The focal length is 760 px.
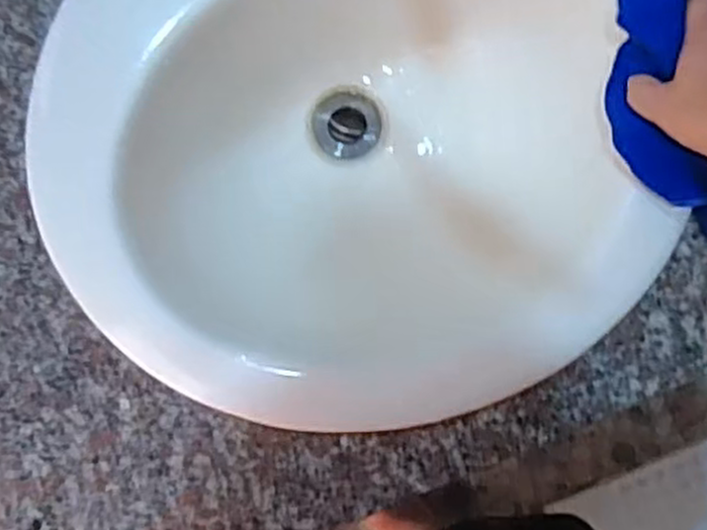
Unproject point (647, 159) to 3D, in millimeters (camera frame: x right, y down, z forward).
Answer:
(193, -70, 512)

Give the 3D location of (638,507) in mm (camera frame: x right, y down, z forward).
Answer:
(382, 326, 1073)

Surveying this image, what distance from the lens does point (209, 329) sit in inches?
21.33

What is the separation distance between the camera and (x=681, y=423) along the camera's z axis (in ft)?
3.567

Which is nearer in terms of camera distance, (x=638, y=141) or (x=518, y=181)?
(x=638, y=141)

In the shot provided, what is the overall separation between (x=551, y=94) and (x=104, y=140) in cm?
34.2

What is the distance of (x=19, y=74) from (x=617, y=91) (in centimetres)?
42.6

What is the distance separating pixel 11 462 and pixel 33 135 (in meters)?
0.227

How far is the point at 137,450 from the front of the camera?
0.517 m

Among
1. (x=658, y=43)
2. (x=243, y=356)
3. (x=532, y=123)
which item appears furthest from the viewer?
(x=532, y=123)

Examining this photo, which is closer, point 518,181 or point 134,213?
point 134,213

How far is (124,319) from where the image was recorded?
51.9 centimetres

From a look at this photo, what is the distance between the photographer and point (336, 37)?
23.40 inches

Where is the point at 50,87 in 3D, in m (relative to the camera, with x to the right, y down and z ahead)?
(-0.220, -0.129, 0.534)

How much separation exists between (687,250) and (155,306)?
1.217 feet

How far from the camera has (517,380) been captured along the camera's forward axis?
20.75 inches

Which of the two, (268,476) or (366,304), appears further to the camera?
(366,304)

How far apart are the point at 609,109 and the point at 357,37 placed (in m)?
0.201

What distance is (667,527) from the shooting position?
3.536 ft

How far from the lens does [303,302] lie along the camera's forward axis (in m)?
0.575

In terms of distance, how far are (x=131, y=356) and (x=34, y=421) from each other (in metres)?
0.079

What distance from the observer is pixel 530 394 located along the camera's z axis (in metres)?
0.527

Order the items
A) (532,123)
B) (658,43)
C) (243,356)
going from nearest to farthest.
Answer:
(658,43) < (243,356) < (532,123)
